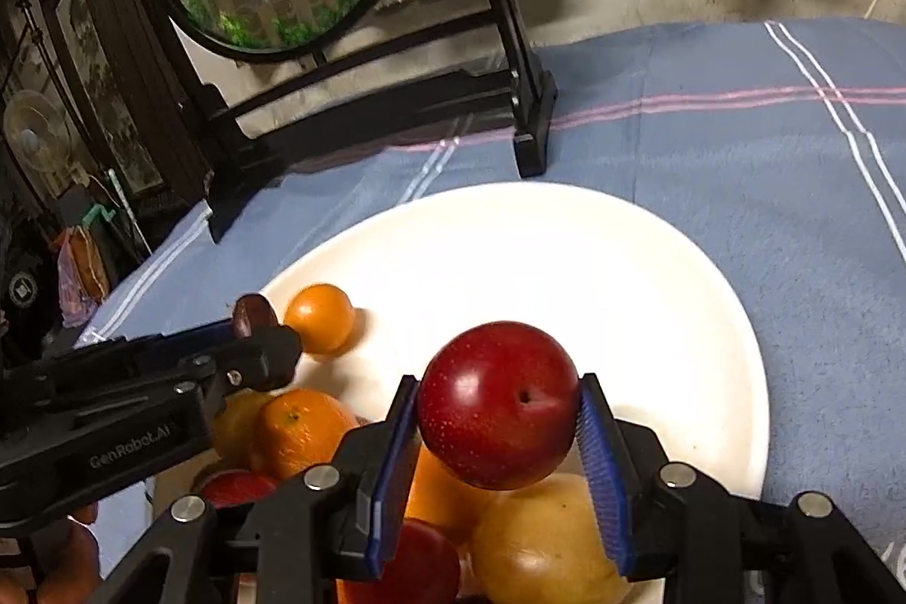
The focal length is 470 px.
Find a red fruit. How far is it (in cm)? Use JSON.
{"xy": [501, 391], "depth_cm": 10.1}
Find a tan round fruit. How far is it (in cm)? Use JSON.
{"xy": [539, 560], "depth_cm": 9.5}
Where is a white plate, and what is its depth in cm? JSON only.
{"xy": [637, 305], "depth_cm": 17.9}
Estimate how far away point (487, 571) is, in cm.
10.0
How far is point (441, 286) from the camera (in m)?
0.237
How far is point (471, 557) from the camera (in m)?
0.106
